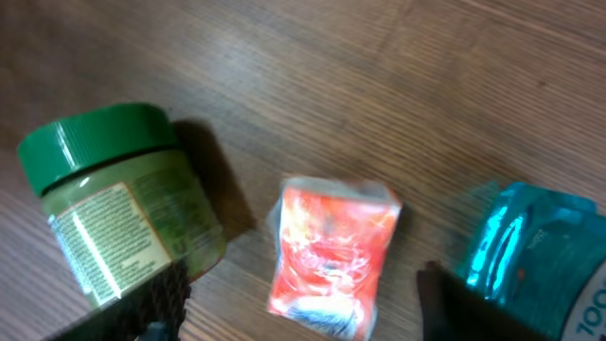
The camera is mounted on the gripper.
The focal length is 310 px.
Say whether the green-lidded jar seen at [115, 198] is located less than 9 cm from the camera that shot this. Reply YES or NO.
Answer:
NO
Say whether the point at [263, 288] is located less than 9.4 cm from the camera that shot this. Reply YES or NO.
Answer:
NO
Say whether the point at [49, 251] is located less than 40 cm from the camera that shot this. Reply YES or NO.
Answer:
YES
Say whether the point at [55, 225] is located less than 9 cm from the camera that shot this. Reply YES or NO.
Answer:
NO
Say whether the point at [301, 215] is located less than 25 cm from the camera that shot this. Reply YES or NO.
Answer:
YES
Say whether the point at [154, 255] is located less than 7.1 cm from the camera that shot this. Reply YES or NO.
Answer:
NO
